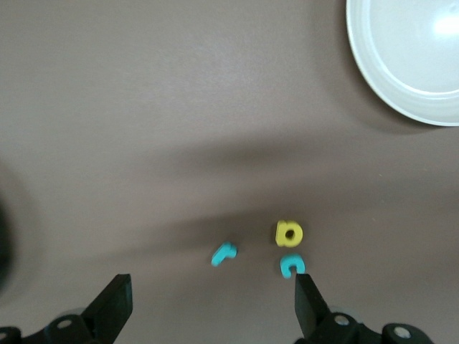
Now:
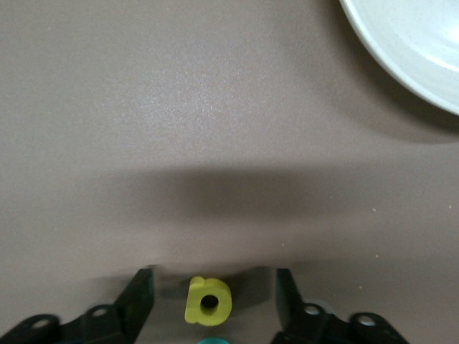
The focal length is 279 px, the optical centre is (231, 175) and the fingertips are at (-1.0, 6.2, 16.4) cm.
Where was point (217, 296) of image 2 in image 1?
[294, 229]
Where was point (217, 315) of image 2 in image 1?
[295, 240]
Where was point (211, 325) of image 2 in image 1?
[292, 246]
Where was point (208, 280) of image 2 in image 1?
[287, 221]
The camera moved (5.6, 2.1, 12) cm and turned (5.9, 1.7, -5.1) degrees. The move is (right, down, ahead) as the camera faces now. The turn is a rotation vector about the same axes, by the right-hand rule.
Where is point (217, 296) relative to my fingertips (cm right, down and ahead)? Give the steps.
In image 1: (294, 229)
Lens distortion: small
With the camera's turn undone = (294, 229) rotated by (-5.9, -1.7, 5.1) degrees = (280, 264)
Parallax in x = 280 - 217 = 63 px
Pixels from centre = 280 - 231 = 49 px
Depth = (focal length * move right - pixels from centre * move ahead) / parallax = (279 * 5.6 - 49 * 12) / 63 = (1562.4 - 588) / 63 = 974.4 / 63 = 15.5 cm
Right of the camera = (x - centre x) * depth / focal length = (217 - 231) * 15.5 / 279 = -0.8 cm
Down from the camera = (y - centre y) * depth / focal length = (296 - 175) * 15.5 / 279 = 6.7 cm
From the fingertips = (right, down, depth) - fingertips = (-0.8, 6.7, 15.5) - (-1.0, 6.2, 16.4) = (0.2, 0.5, -0.9) cm
Between the fingers? yes
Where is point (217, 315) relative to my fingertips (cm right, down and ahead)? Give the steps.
In image 1: (295, 240)
Lens distortion: small
With the camera's turn undone = (295, 240) rotated by (-5.9, -1.7, 5.1) degrees = (281, 276)
Parallax in x = 281 - 217 = 64 px
Pixels from centre = 281 - 231 = 50 px
Depth = (focal length * move right - pixels from centre * move ahead) / parallax = (279 * 5.6 - 50 * 12) / 64 = (1562.4 - 600) / 64 = 962.4 / 64 = 15.0 cm
Right of the camera = (x - centre x) * depth / focal length = (217 - 231) * 15.0 / 279 = -0.8 cm
Down from the camera = (y - centre y) * depth / focal length = (315 - 175) * 15.0 / 279 = 7.5 cm
From the fingertips = (right, down, depth) - fingertips = (-0.8, 7.5, 15.0) - (-1.0, 6.2, 16.4) = (0.2, 1.3, -1.4) cm
Between the fingers? maybe
